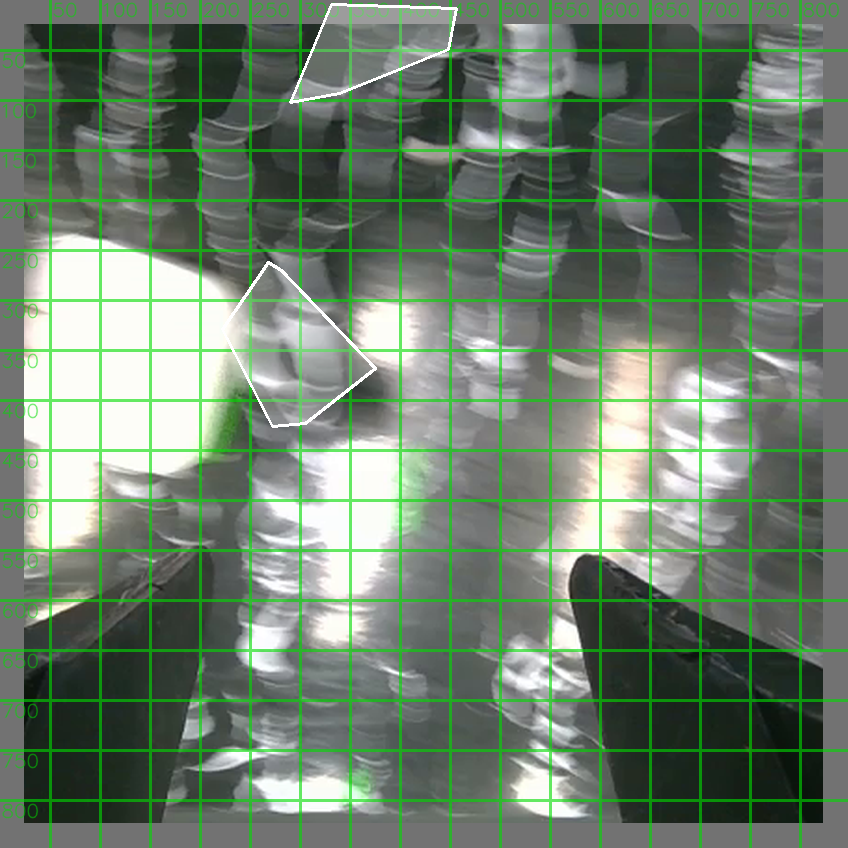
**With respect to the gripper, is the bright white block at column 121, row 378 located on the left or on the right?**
left

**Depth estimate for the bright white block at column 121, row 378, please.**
236 millimetres

